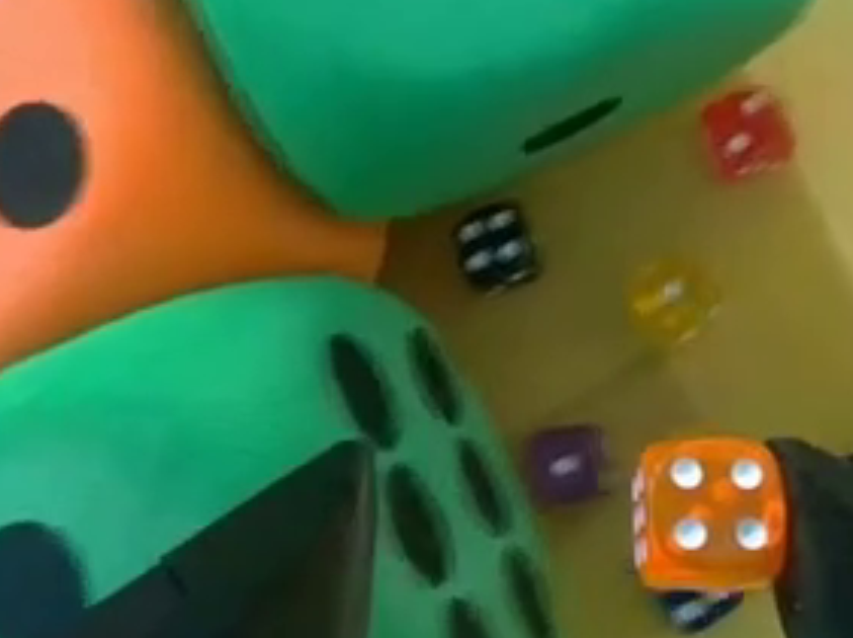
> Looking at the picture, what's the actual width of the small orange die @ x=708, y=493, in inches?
approx. 0.6 inches
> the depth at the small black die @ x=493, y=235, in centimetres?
approx. 19.7 centimetres
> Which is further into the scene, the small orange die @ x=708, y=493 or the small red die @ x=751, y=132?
the small red die
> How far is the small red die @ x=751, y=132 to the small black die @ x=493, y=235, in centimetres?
approx. 5.4 centimetres
